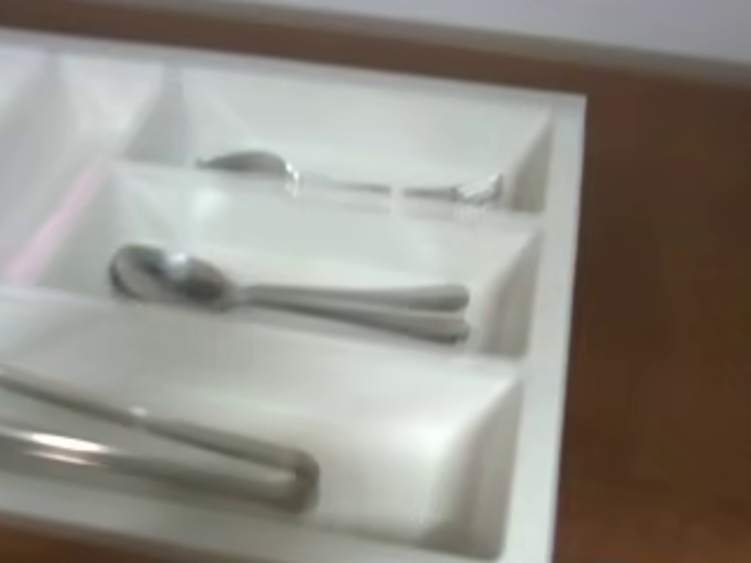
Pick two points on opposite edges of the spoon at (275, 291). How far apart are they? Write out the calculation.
Actual size ≈ 18.8 cm
Edges: (110, 270), (459, 315)
Size in pixels = sqrt((459 - 110)^2 + (315 - 270)^2) = 352 px
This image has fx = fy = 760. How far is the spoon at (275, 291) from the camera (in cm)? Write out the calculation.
Distance = focal length * actual size / size in pixels = 760 * 18.8 / 352 = 40.6 cm
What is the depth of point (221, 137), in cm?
50.6
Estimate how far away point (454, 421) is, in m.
0.360
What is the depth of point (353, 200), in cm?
41.4
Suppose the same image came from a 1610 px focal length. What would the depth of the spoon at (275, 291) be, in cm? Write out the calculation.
Distance = focal length * actual size / size in pixels = 1610 * 18.8 / 352 = 86.0 cm
